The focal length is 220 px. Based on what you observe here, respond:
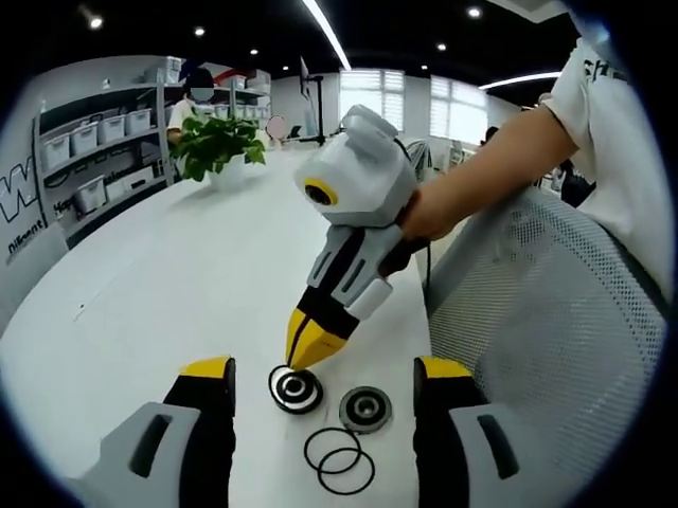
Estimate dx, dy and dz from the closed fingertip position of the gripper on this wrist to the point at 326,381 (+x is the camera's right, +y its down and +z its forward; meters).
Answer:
(-0.009, 0.056, 0.069)

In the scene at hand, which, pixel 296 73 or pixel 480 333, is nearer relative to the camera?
pixel 480 333

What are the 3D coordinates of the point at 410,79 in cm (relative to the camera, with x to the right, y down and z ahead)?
(191.2, -438.9, 399.6)

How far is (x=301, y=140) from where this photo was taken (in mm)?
1841

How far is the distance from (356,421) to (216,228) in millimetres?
475

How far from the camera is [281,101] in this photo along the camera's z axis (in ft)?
14.344

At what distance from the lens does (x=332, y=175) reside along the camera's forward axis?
0.136m

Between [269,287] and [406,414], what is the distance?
229mm

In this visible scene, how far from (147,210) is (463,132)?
627.4 cm

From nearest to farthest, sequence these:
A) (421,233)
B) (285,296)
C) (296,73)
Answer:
(421,233)
(285,296)
(296,73)

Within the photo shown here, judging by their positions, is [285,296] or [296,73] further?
[296,73]

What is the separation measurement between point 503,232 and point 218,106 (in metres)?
3.638

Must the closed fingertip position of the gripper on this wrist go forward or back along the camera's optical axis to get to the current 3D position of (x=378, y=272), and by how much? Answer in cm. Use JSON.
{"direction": "forward", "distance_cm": 3.3}

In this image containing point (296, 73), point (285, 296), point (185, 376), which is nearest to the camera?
point (185, 376)

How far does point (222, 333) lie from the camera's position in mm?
225

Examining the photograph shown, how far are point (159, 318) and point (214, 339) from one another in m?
0.106

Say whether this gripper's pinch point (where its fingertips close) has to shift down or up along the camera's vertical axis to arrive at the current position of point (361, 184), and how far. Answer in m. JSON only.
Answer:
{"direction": "up", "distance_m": 0.104}

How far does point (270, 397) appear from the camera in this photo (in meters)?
0.167

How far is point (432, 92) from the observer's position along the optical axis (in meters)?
4.037

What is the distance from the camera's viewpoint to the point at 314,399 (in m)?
0.154

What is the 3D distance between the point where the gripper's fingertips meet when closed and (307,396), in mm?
70

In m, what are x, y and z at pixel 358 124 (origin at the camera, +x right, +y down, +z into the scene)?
(0.016, -0.084, 0.123)

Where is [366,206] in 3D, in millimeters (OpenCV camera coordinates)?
(21, -33, 141)

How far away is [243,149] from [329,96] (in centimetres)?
521.9

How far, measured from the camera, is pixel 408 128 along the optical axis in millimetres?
4672

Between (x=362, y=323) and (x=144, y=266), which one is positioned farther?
(x=144, y=266)

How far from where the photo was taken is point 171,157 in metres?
0.578
